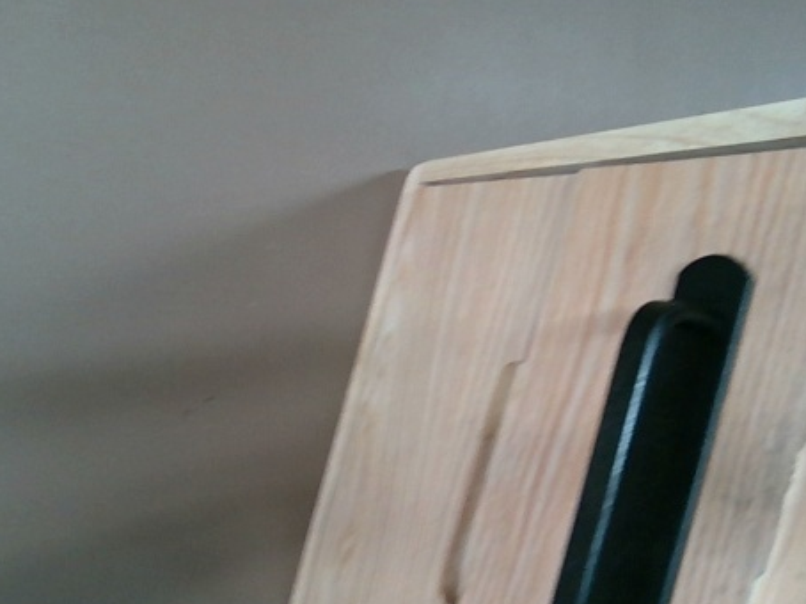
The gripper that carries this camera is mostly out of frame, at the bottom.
what in-plane offset gets the end effector aligned with the handle seen at 677,352 in the wrist cam view
0.099 m right, 0.052 m up

Tell me the along-axis distance from the gripper's tips to the handle seen at 677,352.
Approx. 0.057 m

